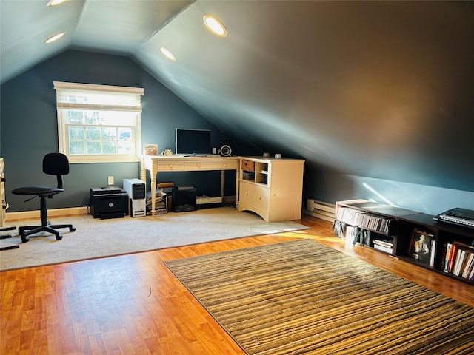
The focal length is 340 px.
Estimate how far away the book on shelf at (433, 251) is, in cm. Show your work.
Endpoints: (434, 239), (432, 266)
Actual size ≈ 24.7 cm
Apparent size = sqrt((434 - 432)^2 + (266 - 239)^2) = 27 px
Depth = focal length * actual size / apparent size = 340 * 24.7 / 27 = 311.0 cm
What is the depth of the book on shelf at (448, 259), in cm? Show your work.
Endpoints: (451, 243), (446, 272)
Actual size ≈ 24.9 cm
Apparent size = sqrt((451 - 446)^2 + (272 - 243)^2) = 29 px
Depth = focal length * actual size / apparent size = 340 * 24.9 / 29 = 291.9 cm
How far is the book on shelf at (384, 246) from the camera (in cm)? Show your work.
Endpoints: (372, 242), (392, 249)
Actual size ≈ 21.5 cm
Apparent size = sqrt((392 - 372)^2 + (249 - 242)^2) = 21 px
Depth = focal length * actual size / apparent size = 340 * 21.5 / 21 = 348.1 cm
